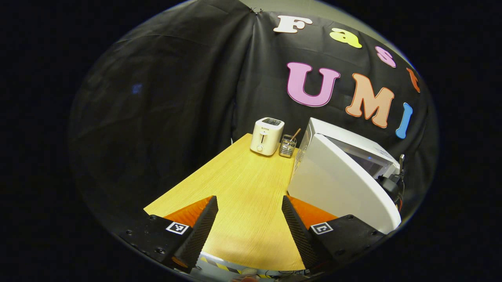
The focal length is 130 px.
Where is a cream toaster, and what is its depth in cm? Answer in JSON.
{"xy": [267, 136], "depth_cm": 56.5}
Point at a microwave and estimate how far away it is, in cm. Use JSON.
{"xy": [353, 141], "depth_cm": 28.8}
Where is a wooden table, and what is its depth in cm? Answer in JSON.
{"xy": [243, 179], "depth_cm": 42.7}
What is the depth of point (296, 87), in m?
0.66
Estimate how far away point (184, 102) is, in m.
0.48
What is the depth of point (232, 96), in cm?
76.6
